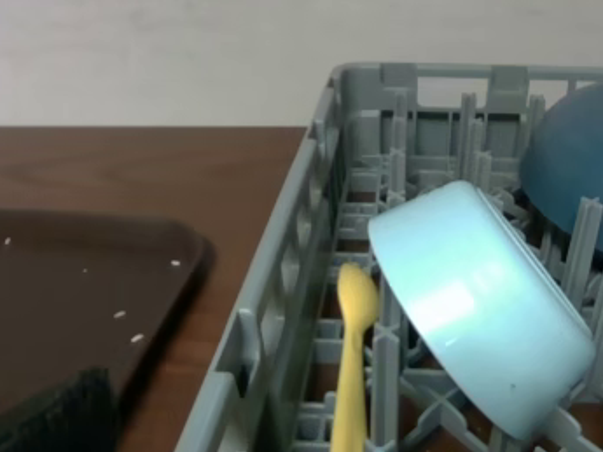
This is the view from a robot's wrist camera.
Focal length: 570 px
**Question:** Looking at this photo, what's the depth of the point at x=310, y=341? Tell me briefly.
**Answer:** Looks like 31.0 centimetres.

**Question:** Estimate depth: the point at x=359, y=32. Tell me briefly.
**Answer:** Close to 55.3 centimetres.

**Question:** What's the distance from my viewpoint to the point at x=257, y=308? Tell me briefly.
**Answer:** 22.5 centimetres from the camera.

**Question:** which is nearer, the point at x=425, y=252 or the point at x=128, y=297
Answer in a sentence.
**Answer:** I'd say the point at x=425, y=252.

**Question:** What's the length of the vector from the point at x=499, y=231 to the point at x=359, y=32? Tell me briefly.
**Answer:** Approximately 39.2 centimetres.

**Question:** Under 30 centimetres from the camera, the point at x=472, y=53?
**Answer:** No

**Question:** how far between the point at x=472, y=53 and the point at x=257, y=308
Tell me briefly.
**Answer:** Around 42.7 centimetres, point to point.

